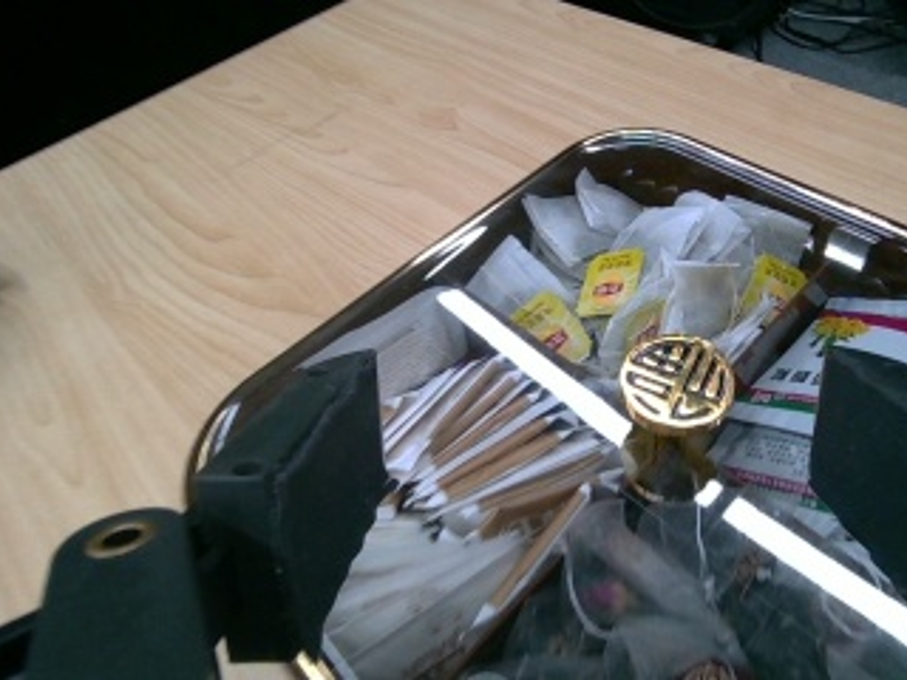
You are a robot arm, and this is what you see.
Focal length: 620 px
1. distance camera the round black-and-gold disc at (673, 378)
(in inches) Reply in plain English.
Around 7.1 inches.
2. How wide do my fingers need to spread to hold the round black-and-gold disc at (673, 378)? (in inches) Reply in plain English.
About 1.2 inches across.
